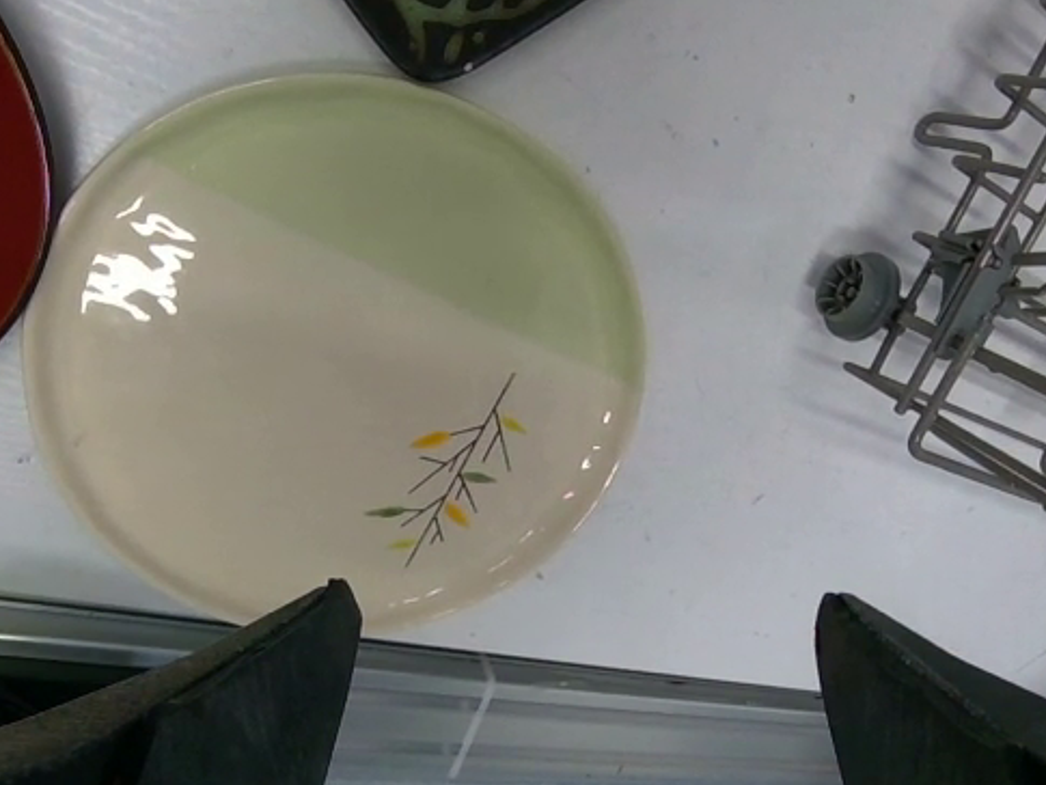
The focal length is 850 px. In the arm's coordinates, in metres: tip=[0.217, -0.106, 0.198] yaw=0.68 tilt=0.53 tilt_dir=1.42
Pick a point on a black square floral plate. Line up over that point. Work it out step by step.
Black square floral plate: at (436, 26)
Going straight down, the gripper lands at: (398, 310)
Error right in the picture ≈ 0.019 m
Error up in the picture ≈ 0.087 m
Picture right, in the arm's axes = (cos(yaw), sin(yaw)) = (cos(0.68), sin(0.68)) = (0.778, 0.629)
Picture up, in the arm's axes = (-sin(yaw), cos(yaw)) = (-0.629, 0.778)
Move = error right × picture right + error up × picture up = 0.019 × (0.778, 0.629) + 0.087 × (-0.629, 0.778) = (-0.040, 0.080) m
Goal = tip + move = (0.217, -0.106) + (-0.040, 0.080) = (0.177, -0.026) m
Distance to move = √((-0.040)² + 0.080²) = 0.089 m
Lined up already (within 0.02 m)? 0.089 ≥ 0.02, so no
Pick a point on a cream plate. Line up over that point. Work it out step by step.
Cream plate: at (335, 343)
Going straight down, the gripper lands at: (398, 310)
Error right in the picture ≈ -0.022 m
Error up in the picture ≈ -0.009 m
Picture right, in the arm's axes = (cos(yaw), sin(yaw)) = (cos(0.68), sin(0.68)) = (0.778, 0.629)
Picture up, in the arm's axes = (-sin(yaw), cos(yaw)) = (-0.629, 0.778)
Move = error right × picture right + error up × picture up = -0.022 × (0.778, 0.629) + (-0.009) × (-0.629, 0.778) = (-0.011, -0.021) m
Goal = tip + move = (0.217, -0.106) + (-0.011, -0.021) = (0.206, -0.127) m
Distance to move = √((-0.011)² + (-0.021)²) = 0.024 m
Lined up already (within 0.02 m)? 0.024 ≥ 0.02, so no
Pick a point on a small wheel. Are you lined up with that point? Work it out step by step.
Small wheel: at (859, 290)
Going straight down, the gripper lands at: (398, 310)
Error right in the picture ≈ 0.174 m
Error up in the picture ≈ -0.003 m
Picture right, in the arm's axes = (cos(yaw), sin(yaw)) = (cos(0.68), sin(0.68)) = (0.778, 0.629)
Picture up, in the arm's axes = (-sin(yaw), cos(yaw)) = (-0.629, 0.778)
Move = error right × picture right + error up × picture up = 0.174 × (0.778, 0.629) + (-0.003) × (-0.629, 0.778) = (0.137, 0.107) m
Goal = tip + move = (0.217, -0.106) + (0.137, 0.107) = (0.354, 0.001) m
Distance to move = √(0.137² + 0.107²) = 0.174 m
Lined up (within 0.02 m)? 0.174 ≥ 0.02, so no
